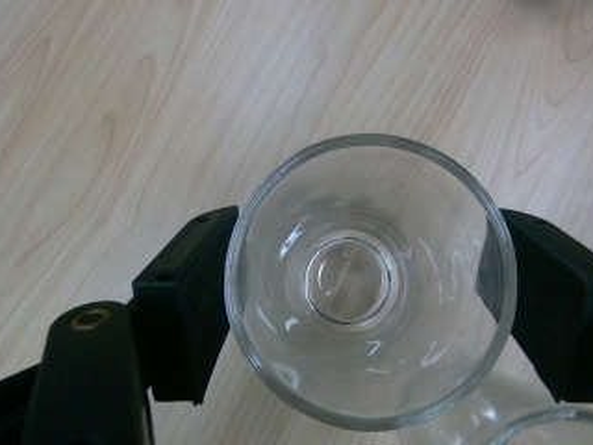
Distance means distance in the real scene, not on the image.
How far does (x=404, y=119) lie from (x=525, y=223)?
0.147m

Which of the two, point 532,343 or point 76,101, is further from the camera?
point 76,101

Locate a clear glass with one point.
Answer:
(371, 279)

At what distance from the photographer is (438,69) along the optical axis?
8.88 inches

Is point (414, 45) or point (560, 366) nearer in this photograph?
point (560, 366)

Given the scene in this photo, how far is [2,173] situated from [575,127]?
0.329m

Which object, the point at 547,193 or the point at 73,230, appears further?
the point at 73,230

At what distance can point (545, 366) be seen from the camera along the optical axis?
0.256ft

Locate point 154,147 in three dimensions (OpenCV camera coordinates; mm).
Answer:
(-81, -43, 238)

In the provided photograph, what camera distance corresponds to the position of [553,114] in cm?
21.4

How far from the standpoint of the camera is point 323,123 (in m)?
0.228

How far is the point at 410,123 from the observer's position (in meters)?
0.222

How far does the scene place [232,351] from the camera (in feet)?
0.707

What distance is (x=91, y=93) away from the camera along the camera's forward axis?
9.77 inches

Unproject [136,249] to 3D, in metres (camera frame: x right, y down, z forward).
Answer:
(-0.088, 0.015, 0.230)

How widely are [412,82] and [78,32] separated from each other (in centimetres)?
20.5

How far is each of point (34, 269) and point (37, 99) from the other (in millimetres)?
102

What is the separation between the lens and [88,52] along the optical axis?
25.3cm
